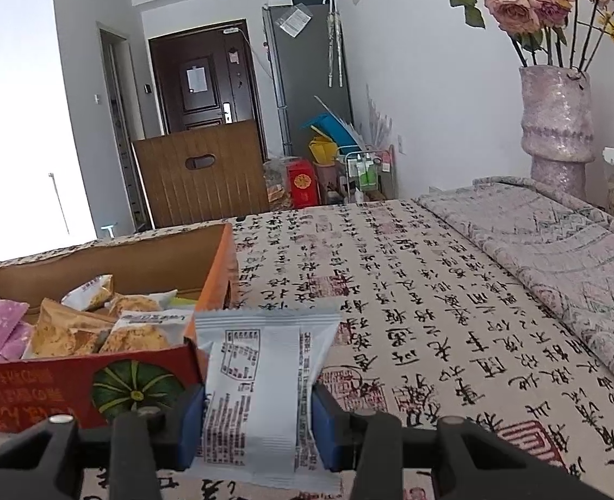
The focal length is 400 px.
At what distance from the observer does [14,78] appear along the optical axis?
218.4 cm

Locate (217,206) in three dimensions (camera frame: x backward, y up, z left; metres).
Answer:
(-1.228, 0.136, 0.274)

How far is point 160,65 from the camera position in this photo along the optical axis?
14.003ft

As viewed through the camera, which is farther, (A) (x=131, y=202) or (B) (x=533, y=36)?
(A) (x=131, y=202)

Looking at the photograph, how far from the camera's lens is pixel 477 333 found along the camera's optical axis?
0.29 meters

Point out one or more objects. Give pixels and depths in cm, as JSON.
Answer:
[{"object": "red snack box", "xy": [1, 395], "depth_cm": 18.9}]

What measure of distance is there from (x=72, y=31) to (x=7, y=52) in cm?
51.9

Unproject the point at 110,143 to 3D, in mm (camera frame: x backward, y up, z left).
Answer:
(-3081, 950, 1635)

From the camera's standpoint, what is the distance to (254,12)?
410.8 cm

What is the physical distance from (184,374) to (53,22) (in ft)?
10.04

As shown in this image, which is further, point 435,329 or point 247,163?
point 247,163

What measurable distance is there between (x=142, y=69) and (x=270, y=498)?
186.45 inches

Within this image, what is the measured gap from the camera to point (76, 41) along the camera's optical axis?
2451mm

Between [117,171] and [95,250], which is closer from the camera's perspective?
[95,250]

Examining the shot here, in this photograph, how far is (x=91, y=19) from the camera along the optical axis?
2713mm

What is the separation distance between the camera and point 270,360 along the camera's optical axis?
0.14 meters

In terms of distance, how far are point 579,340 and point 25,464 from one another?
0.34 m

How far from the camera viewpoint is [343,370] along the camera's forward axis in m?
0.27
